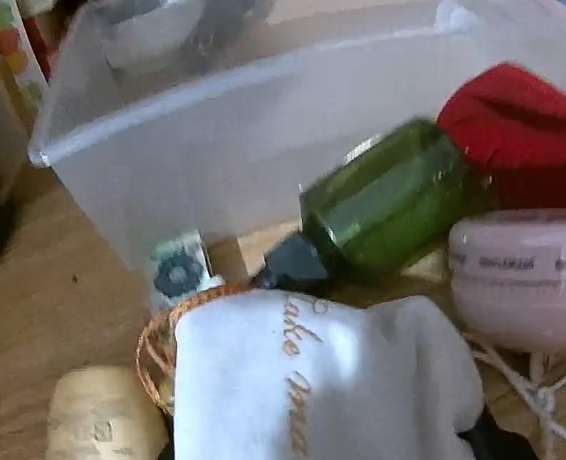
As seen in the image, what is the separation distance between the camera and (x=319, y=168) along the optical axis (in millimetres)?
168

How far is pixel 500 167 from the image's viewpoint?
0.415 feet

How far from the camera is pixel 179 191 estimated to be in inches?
6.09

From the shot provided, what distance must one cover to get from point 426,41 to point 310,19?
17.3 centimetres

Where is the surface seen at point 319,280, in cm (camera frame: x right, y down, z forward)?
(1.2, 1.6, 14.0)

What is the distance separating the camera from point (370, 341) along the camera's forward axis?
0.302ft

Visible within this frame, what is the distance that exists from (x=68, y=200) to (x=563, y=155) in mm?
226

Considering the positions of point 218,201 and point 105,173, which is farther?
point 218,201

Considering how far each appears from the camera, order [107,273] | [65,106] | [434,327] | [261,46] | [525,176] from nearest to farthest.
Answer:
[434,327] < [525,176] < [65,106] < [107,273] < [261,46]

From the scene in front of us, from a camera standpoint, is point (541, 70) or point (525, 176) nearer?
point (525, 176)

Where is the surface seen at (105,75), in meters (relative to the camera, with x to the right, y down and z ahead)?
(-0.100, -0.087, 0.219)

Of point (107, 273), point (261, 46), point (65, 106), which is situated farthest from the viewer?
point (261, 46)

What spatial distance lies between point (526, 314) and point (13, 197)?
0.826 ft

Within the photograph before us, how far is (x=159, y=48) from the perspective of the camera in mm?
261

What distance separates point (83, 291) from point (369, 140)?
0.444 ft

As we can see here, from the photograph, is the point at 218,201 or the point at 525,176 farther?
the point at 218,201

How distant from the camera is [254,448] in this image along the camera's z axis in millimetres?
77

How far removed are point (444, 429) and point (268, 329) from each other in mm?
44

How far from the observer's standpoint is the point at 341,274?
140 millimetres

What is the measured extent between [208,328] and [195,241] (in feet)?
0.255

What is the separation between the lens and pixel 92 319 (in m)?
0.168

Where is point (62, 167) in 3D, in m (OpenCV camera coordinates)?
(-0.071, -0.021, 0.127)

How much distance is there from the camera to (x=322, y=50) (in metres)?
0.127
